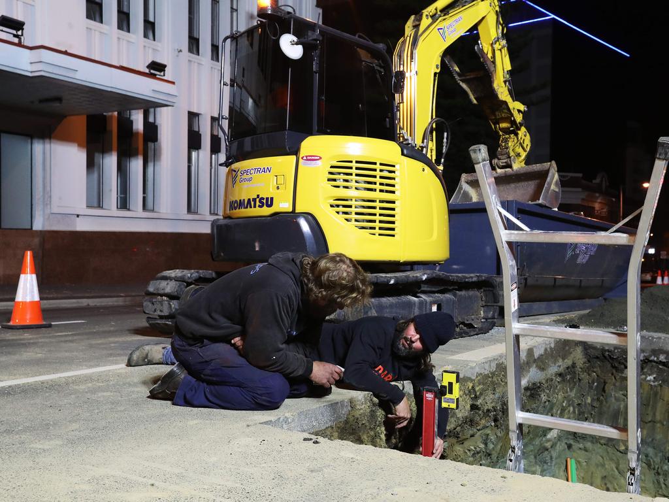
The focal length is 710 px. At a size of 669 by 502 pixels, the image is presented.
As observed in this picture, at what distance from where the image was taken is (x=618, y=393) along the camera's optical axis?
7.48 meters

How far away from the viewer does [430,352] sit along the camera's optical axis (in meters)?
4.50

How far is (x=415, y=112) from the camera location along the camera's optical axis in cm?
804

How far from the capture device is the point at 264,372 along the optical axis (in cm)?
420

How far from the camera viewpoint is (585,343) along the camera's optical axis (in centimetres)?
800

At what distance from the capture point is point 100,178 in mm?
16859

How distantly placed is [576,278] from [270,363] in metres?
7.86

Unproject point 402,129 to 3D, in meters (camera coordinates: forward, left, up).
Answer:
(7.95, -0.77, 1.36)

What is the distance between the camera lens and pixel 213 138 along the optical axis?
65.0 ft

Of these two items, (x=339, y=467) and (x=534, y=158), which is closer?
(x=339, y=467)

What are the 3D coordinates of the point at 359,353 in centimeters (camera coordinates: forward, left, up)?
(452, -16, -66)

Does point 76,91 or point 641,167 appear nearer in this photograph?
point 76,91

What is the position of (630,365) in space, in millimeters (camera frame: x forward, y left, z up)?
(3256, -1367, -526)

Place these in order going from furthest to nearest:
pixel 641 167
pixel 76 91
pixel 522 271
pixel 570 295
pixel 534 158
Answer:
pixel 641 167 > pixel 534 158 > pixel 76 91 > pixel 570 295 > pixel 522 271

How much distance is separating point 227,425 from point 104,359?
282 centimetres

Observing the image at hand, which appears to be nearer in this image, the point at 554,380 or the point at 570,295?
the point at 554,380

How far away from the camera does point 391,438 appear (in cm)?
485

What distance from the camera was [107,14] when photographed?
651 inches

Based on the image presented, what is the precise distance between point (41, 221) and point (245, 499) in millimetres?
13963

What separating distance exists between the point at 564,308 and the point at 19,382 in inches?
329

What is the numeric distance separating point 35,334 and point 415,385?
4993 mm

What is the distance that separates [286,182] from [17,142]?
35.3ft

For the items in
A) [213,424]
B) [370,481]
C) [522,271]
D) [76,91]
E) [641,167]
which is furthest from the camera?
[641,167]
